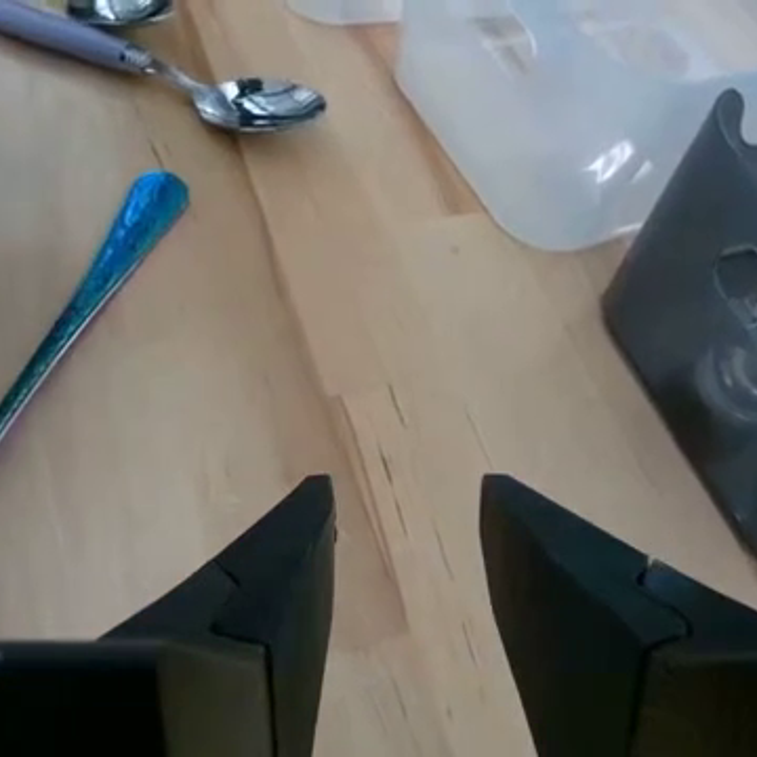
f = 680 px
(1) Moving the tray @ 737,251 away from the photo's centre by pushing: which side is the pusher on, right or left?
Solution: left
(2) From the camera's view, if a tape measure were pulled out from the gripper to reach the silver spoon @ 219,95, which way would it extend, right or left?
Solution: left
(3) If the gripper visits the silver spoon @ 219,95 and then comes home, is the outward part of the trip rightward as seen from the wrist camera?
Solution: no
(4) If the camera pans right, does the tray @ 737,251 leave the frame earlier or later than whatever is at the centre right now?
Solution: later
